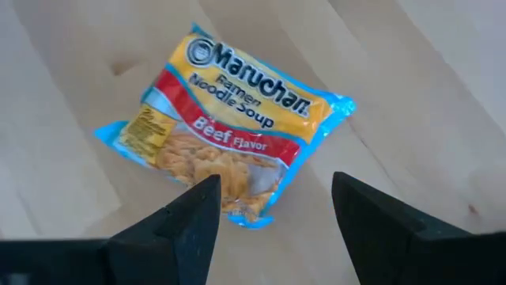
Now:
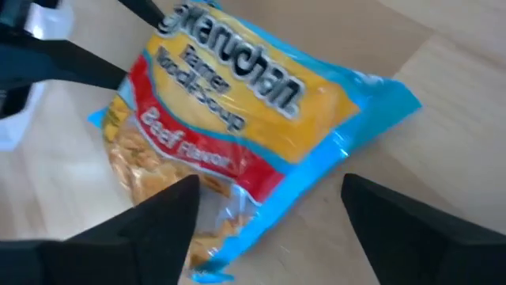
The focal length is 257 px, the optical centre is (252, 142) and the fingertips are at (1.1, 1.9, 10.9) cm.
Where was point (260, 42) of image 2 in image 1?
[278, 76]
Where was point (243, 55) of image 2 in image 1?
[267, 83]
